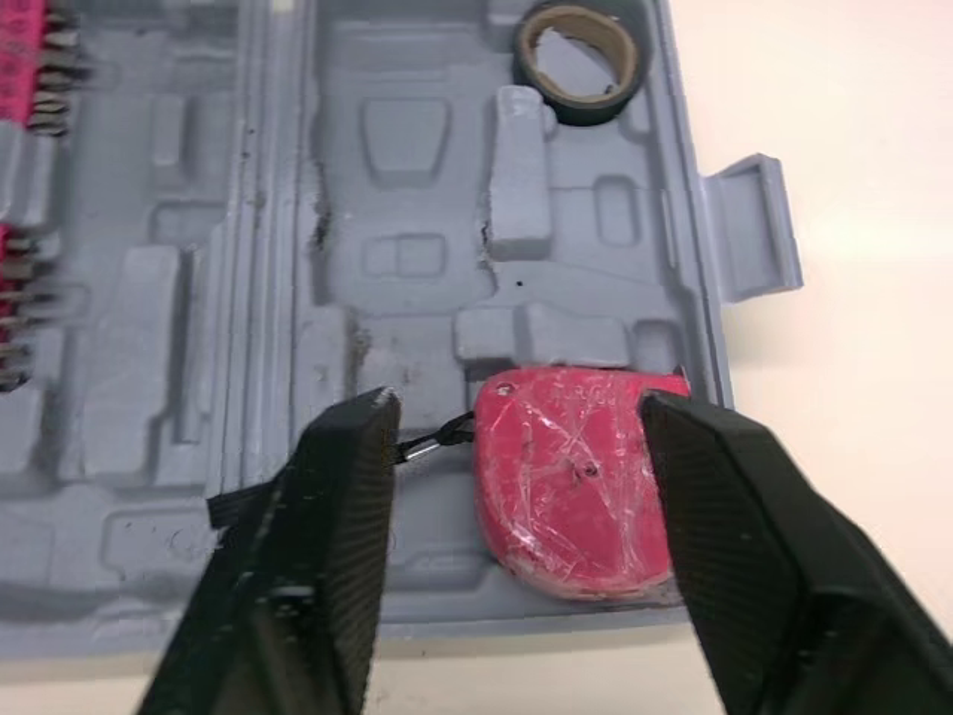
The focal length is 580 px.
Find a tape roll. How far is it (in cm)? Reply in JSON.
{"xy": [611, 26], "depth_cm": 18.8}
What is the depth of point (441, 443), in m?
0.157
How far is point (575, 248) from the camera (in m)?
0.180
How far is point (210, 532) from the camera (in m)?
0.150
